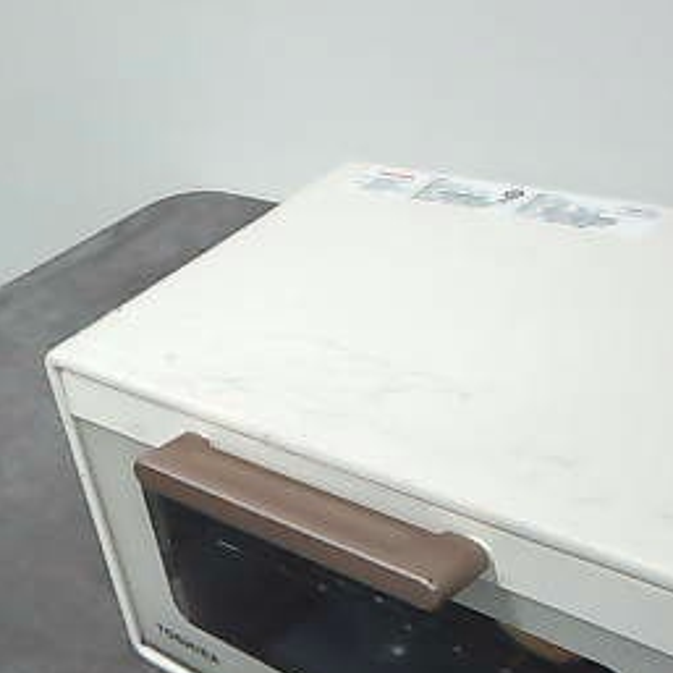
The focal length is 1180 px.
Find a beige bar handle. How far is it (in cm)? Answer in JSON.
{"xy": [417, 564], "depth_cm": 36.5}
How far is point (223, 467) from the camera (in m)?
0.431
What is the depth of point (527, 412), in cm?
39.1
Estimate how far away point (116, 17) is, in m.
1.080
